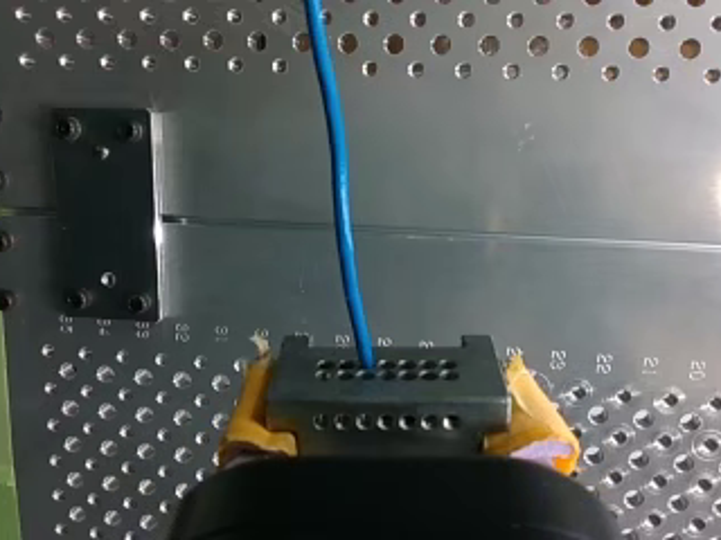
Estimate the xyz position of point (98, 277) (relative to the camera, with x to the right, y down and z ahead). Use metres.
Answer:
(-0.126, 0.004, 0.331)

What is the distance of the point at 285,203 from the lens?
314 mm

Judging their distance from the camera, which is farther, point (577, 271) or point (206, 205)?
point (206, 205)

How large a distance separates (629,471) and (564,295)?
0.293 ft

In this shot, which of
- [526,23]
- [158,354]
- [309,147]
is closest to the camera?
[526,23]

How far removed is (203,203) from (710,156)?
223 mm

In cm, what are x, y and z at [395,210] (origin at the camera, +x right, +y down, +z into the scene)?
(1.6, -2.7, 30.6)

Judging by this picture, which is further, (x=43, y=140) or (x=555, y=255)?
(x=43, y=140)

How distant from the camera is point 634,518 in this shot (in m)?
0.315

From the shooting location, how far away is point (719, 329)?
29.3 centimetres

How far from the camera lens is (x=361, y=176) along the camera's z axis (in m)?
0.306

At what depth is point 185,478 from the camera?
0.349 metres

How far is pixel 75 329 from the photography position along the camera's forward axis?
1.125 ft

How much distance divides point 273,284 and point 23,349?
13.7 centimetres

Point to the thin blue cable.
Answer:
(343, 226)

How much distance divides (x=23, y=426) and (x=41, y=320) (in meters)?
0.060

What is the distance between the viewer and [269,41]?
0.301 meters

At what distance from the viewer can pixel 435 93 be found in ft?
0.964
